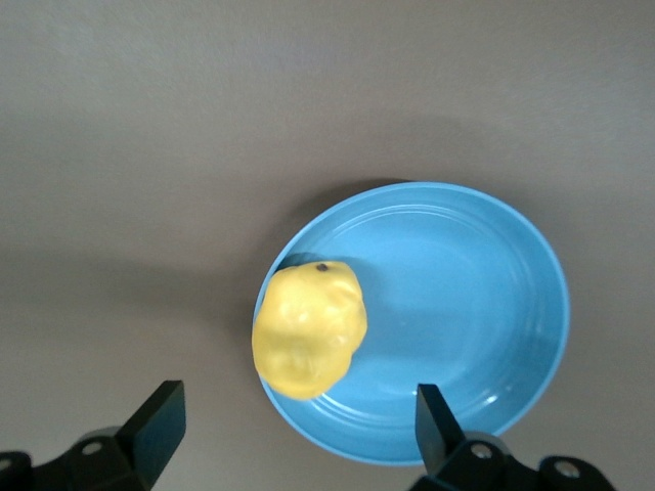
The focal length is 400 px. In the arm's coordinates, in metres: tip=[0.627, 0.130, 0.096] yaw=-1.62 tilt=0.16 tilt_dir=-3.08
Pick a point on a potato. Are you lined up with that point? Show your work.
Potato: pixel (310, 329)
Where the gripper would land: (306, 343)
Offset right in the image ≈ 0.003 m
Offset up in the image ≈ 0.007 m
Image right, in the arm's axes = (cos(yaw), sin(yaw)) = (cos(-1.62), sin(-1.62)) = (-0.049, -0.999)
Image up, in the arm's axes = (-sin(yaw), cos(yaw)) = (0.999, -0.049)
Move = offset right × image right + offset up × image up = 0.003 × (-0.049, -0.999) + 0.007 × (0.999, -0.049) = (0.007, -0.003) m
Goal = tip + move = (0.627, 0.130) + (0.007, -0.003) = (0.634, 0.127) m
Distance to move = √(0.007² + (-0.003)²) = 0.008 m
Lined up (within 0.02 m)? 0.008 < 0.02, so yes
